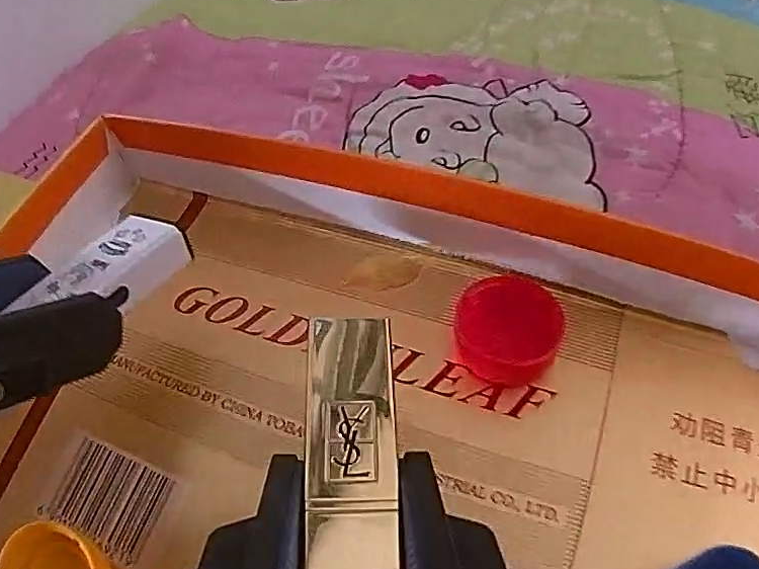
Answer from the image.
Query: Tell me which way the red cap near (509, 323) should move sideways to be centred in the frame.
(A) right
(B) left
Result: B
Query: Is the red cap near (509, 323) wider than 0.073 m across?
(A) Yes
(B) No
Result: B
